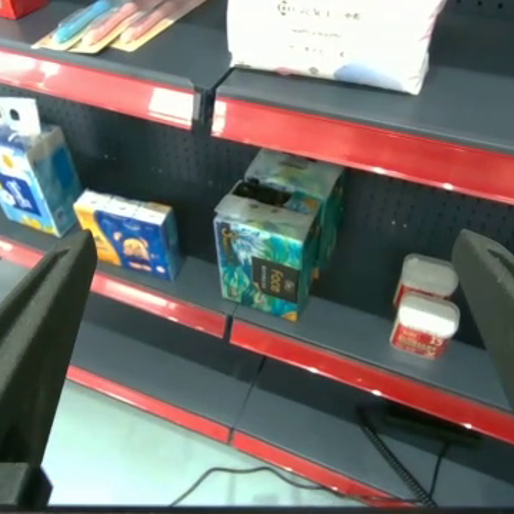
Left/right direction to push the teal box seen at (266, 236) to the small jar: right.
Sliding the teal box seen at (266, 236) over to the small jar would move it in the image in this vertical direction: down.
